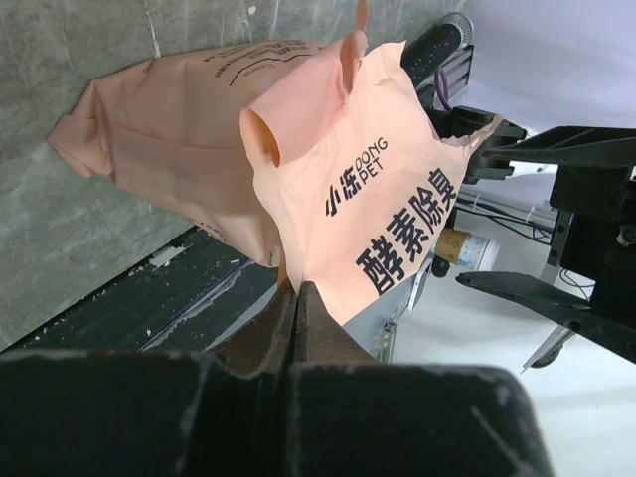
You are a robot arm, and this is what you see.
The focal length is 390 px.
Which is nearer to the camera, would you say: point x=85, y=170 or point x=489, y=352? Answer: point x=85, y=170
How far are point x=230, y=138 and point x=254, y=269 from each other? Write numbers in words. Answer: nine inches
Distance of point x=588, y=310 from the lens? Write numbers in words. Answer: ten inches
